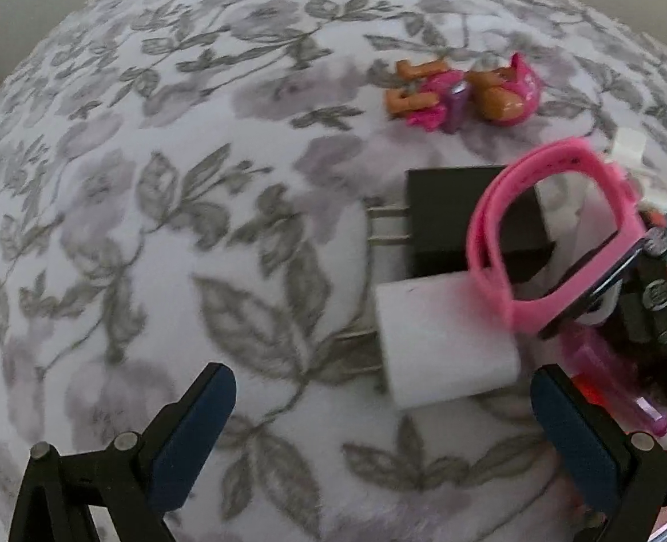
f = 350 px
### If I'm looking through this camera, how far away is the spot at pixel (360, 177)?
15.7 cm

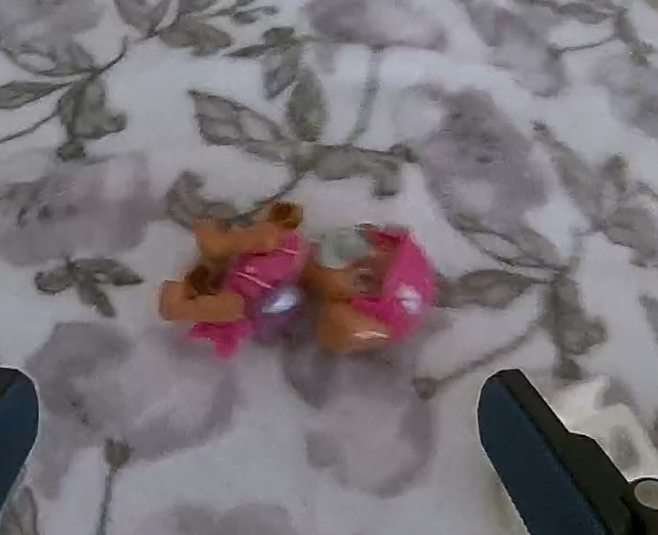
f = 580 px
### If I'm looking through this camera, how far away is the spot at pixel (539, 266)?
21.8 cm

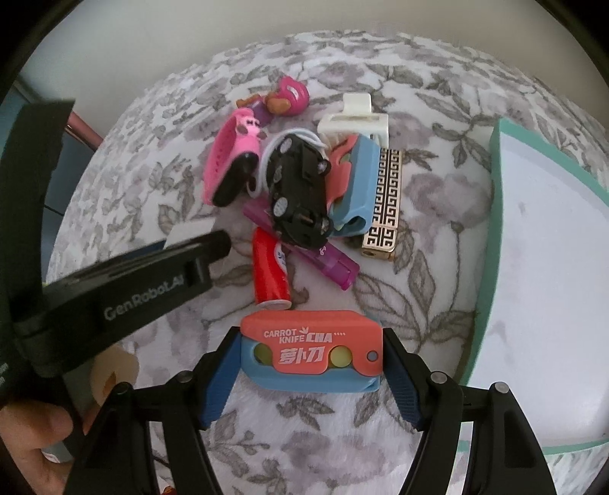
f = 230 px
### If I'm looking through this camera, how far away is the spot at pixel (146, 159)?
26.1 cm

